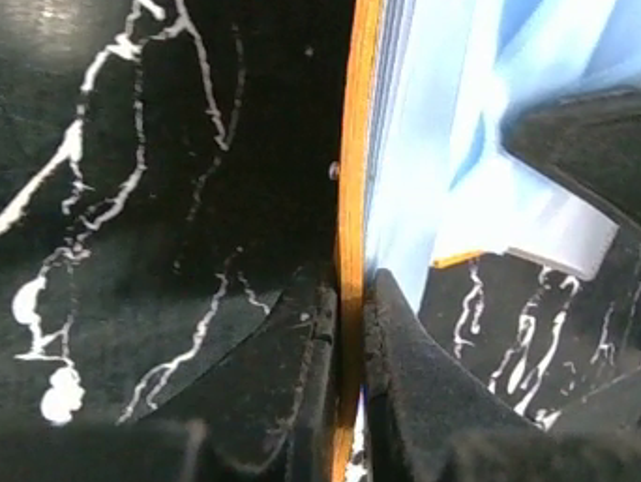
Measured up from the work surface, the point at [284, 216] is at 0 in.
